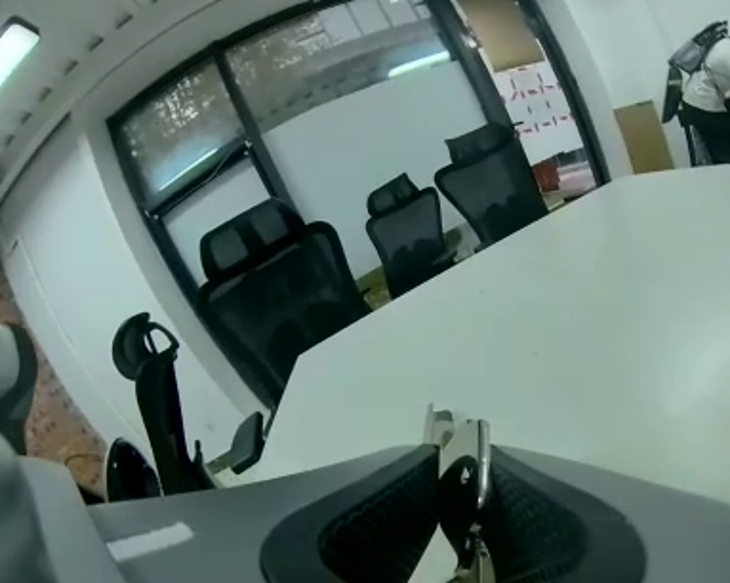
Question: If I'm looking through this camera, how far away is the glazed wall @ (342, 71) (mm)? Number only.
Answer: 1804

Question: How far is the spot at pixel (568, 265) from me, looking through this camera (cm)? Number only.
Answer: 26.9

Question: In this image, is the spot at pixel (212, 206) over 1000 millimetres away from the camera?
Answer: Yep

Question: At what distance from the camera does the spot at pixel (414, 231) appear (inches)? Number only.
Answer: 62.9

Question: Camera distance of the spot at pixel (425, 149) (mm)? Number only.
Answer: 1898

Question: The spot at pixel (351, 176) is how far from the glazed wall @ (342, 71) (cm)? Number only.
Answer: 76.8

